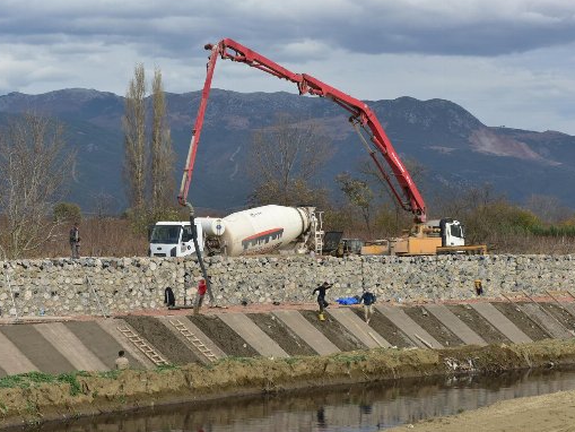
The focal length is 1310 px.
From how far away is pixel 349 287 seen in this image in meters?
61.5

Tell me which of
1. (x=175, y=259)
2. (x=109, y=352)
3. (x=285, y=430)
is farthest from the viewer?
(x=175, y=259)

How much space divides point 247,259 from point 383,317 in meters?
6.48

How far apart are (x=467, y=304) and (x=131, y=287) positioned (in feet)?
60.7

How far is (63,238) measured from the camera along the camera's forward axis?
76484 mm

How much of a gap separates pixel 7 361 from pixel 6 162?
3151cm

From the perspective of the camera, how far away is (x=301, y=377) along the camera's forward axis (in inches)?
1865

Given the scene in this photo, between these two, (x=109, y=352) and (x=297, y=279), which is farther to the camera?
(x=297, y=279)

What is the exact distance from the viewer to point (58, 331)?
45.6 m

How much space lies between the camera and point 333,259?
6107cm

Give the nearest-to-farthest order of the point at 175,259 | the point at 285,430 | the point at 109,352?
the point at 285,430 → the point at 109,352 → the point at 175,259

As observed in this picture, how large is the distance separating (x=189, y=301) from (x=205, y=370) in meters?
10.2

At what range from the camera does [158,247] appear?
6101 centimetres

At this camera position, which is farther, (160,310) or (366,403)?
(160,310)

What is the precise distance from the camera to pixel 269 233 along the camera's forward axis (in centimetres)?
6481

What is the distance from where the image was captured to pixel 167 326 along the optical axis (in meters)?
48.9

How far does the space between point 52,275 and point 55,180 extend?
48.4ft

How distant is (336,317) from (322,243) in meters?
12.7

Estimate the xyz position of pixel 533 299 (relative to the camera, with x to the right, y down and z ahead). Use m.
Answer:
(12.78, 4.31, 68.20)

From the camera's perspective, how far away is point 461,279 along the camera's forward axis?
218ft

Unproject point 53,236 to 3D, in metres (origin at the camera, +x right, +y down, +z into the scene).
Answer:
(-11.33, 1.01, 63.71)

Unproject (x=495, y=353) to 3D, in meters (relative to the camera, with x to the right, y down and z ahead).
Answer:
(8.70, 5.74, 54.92)

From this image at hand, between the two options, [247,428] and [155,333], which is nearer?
[247,428]
